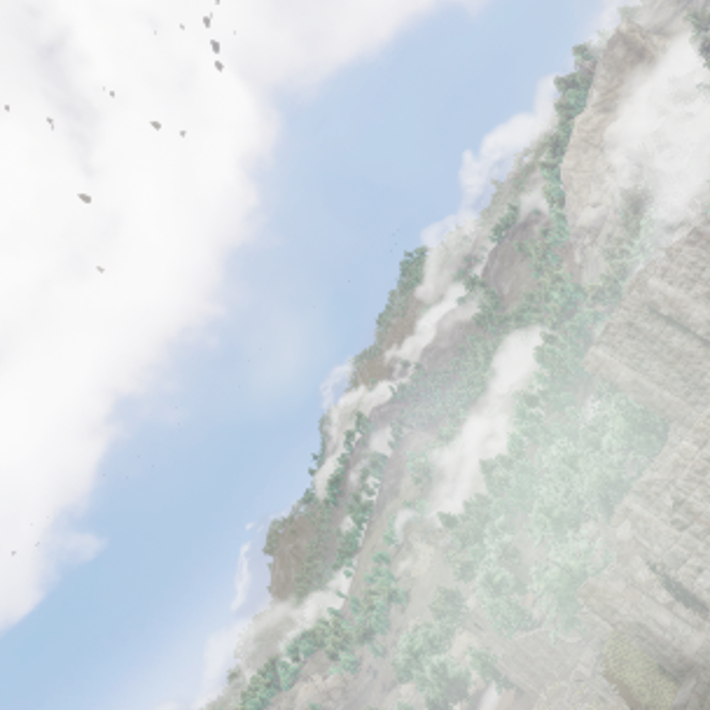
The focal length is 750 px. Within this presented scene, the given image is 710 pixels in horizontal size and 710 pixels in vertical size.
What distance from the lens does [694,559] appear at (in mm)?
19573

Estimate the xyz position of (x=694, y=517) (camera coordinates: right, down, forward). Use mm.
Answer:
(8814, 4256, 19202)

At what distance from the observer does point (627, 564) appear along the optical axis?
29.4 metres

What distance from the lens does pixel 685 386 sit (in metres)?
38.7

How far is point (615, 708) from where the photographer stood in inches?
2107

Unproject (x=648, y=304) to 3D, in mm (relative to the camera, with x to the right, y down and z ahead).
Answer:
(14907, -2395, 38077)

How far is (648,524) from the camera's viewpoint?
30.9 m

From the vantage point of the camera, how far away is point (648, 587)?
2866 cm

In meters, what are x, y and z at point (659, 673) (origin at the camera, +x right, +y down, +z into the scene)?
(13.41, 14.05, 32.23)

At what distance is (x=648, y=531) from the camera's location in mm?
30578

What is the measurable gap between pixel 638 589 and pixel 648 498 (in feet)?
16.7

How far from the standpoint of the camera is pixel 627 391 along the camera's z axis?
132ft

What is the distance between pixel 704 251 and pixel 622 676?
2041cm

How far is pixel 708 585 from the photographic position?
19.6m
